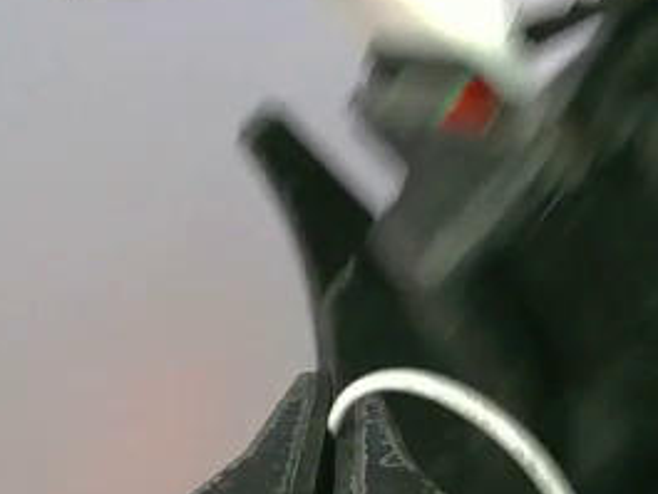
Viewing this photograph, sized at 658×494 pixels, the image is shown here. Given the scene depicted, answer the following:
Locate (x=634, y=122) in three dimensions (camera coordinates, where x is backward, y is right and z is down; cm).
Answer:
(-14.9, 4.7, -1.9)

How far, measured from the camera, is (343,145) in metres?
0.90

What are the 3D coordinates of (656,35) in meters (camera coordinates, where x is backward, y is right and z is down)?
(-0.157, 0.053, -0.034)

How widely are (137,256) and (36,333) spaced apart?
0.10m

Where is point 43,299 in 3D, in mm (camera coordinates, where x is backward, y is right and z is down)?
(-711, -205, 38)

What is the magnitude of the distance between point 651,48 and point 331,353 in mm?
88

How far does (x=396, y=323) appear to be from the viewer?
203 millimetres

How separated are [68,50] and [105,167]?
0.09 m

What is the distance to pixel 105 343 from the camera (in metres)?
0.75

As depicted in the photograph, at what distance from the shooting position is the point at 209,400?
82.0 cm

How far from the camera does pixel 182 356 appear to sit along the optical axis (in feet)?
2.62

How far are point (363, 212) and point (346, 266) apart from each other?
12 millimetres

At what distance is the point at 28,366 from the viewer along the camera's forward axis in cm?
70.7

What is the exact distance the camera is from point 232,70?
0.81 m

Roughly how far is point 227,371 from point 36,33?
1.023ft

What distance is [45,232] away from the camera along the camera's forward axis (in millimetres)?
708

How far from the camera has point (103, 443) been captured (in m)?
0.75
